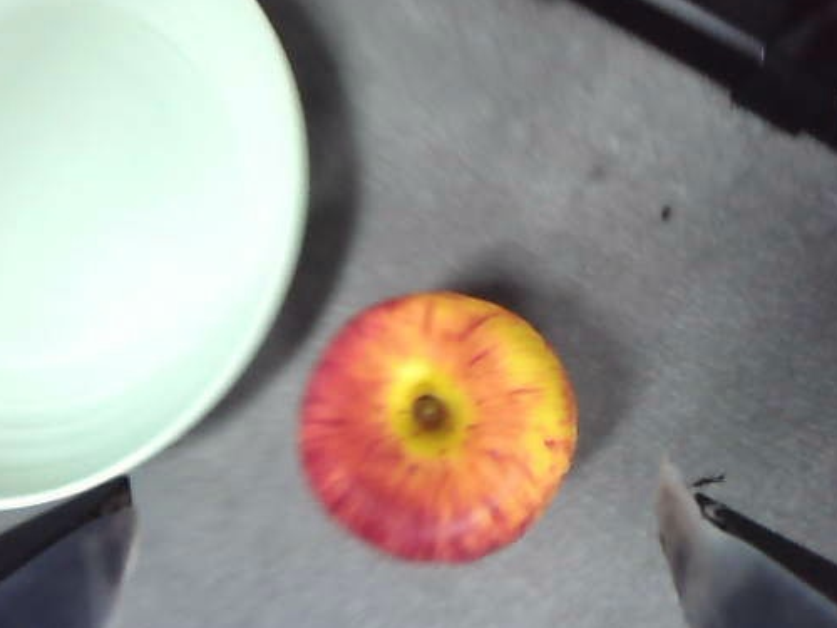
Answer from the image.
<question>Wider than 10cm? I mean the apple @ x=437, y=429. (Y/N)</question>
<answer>N.</answer>
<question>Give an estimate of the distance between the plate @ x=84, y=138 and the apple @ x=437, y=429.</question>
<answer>Approximately 16.6cm.</answer>
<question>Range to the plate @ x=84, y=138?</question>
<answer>Approximately 25.8cm.</answer>
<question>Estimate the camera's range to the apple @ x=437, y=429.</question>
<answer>Approximately 18.4cm.</answer>
